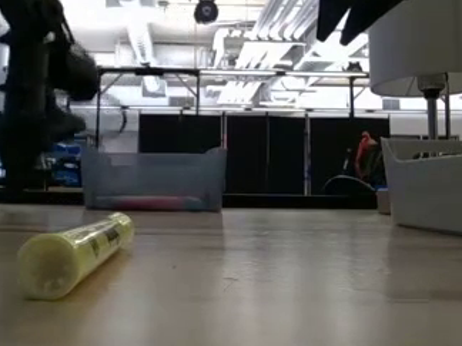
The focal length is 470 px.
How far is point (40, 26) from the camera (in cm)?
63.0
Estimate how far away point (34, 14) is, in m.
0.62
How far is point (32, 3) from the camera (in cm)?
62.2
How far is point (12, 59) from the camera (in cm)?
62.2
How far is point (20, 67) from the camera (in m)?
0.61
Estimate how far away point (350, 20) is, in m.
0.50
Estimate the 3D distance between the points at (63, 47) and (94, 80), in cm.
6.6
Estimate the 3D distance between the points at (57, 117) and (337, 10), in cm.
32.9
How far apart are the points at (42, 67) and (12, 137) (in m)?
0.11
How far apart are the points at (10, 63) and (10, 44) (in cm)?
3.0
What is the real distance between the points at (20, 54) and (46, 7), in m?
0.07
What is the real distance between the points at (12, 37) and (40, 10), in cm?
5.2
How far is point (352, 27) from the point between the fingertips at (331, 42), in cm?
2.6
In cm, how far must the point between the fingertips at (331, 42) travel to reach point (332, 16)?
4.0
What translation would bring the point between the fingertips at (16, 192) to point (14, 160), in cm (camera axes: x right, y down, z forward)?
0.3, -4.3, -1.4
